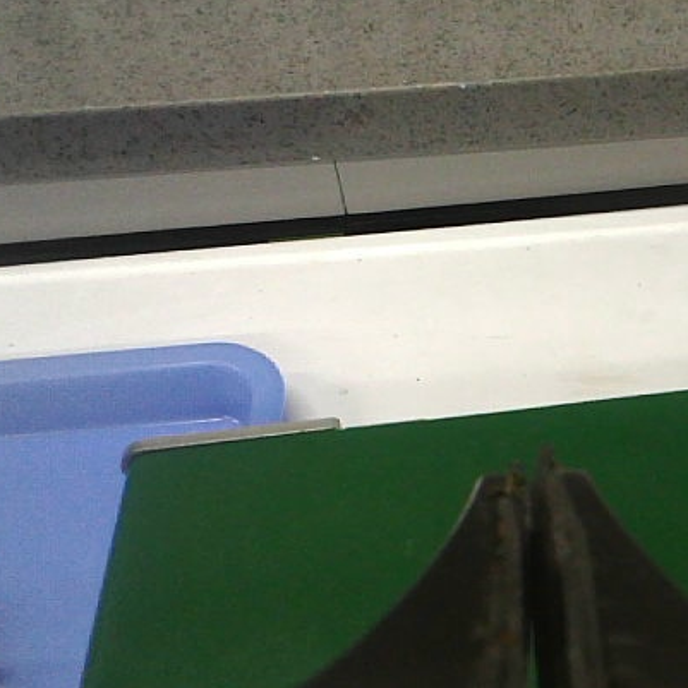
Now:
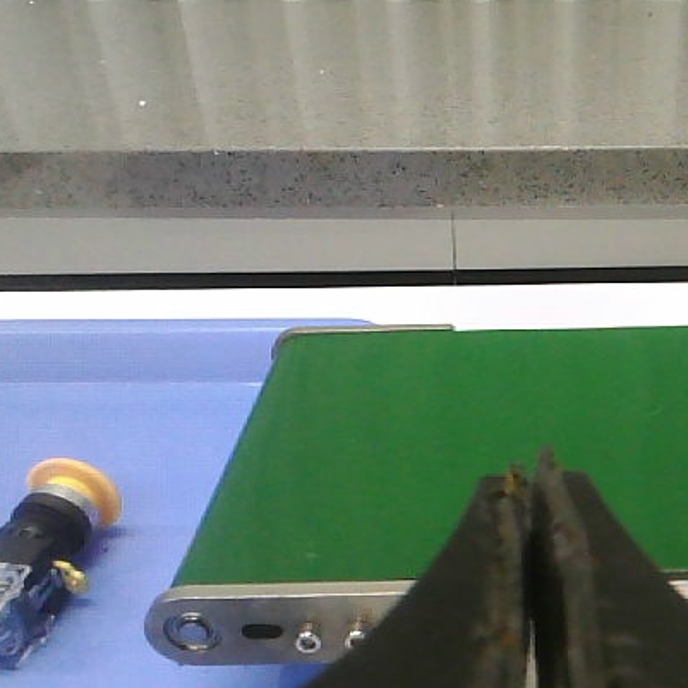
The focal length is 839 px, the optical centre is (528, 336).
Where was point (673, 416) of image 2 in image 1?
hidden
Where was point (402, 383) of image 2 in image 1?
[280, 534]
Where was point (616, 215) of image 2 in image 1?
[531, 149]
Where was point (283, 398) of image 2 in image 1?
[138, 576]
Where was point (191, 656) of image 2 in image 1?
out of view
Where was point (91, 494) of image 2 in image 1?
out of view
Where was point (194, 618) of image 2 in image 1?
out of view
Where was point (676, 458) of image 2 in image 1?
hidden
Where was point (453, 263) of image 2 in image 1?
[343, 208]
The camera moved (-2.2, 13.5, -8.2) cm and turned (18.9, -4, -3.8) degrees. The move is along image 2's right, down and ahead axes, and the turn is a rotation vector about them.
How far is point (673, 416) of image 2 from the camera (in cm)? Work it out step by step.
Match in image 1: hidden, so can't triangulate
Depth by eye ≈ 32.0 cm
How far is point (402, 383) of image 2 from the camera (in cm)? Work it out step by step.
Match in image 1: (280, 534)
Lens distortion: small
With the camera's turn undone = (280, 534) rotated by (-18.9, 4, 3.8) degrees = (288, 837)
Parallax in y = 837 - 383 = 454 px
Pixels from centre = 837 - 336 = 501 px
Depth = (focal length × move down - pixels from centre × move ahead) / parallax = (839 × 13.5 - 501 × (-8.2)) / 454 = (11326.5 - (-4108.2)) / 454 = 15434.7 / 454 = 34.0 cm
